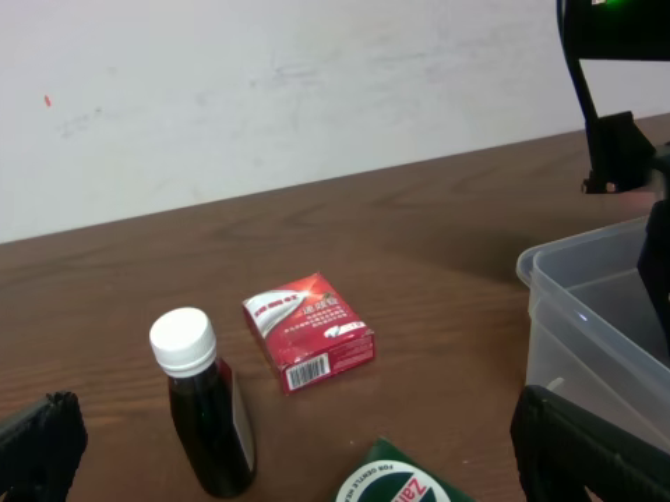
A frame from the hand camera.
which direction does the bottle have to move sideways to be centered in the pic?
1) right
2) left
1
In the camera view, which horizontal direction from the red box at pixel 316,339 is the gripper in?
1) left
2) right
1
Does the gripper overshoot the bottle with its fingertips when it advances 0.06 m in its pointing direction?
1) Yes
2) No
2
For reaching the bottle, does the red box at pixel 316,339 go up or down in the picture?
1) down
2) up
1
